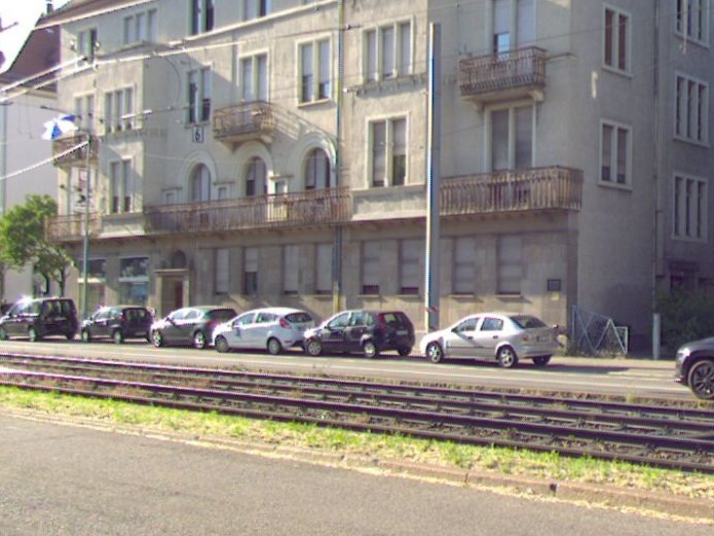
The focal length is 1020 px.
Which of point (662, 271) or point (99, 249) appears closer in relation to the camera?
point (662, 271)

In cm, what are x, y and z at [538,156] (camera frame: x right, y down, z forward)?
(573, -338, 3180)

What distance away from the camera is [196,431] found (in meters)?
11.2

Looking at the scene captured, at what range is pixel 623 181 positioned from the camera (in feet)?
109

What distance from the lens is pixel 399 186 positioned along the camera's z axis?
117 ft

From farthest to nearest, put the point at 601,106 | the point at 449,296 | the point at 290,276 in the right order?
the point at 290,276, the point at 449,296, the point at 601,106

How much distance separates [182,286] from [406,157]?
53.4ft

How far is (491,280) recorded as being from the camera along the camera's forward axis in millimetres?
33175

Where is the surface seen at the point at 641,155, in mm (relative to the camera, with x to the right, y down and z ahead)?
(9667, -3704, 33892)

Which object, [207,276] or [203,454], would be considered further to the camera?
[207,276]

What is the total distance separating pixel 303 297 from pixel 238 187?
6151 millimetres

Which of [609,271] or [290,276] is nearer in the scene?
[609,271]

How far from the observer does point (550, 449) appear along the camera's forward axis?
402 inches

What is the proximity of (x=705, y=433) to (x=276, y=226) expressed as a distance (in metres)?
29.3

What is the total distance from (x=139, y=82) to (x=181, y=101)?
7.43 ft

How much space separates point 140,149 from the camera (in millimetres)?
47525

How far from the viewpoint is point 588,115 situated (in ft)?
104

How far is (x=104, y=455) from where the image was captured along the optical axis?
10207 mm

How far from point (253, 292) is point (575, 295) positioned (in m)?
17.1

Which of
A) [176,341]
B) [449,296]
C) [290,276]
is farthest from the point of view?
[290,276]

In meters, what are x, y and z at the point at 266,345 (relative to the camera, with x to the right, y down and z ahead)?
(-2.84, 2.44, 34.02)

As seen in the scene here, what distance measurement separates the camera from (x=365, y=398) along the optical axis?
16.8 metres

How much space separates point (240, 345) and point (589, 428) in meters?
22.8
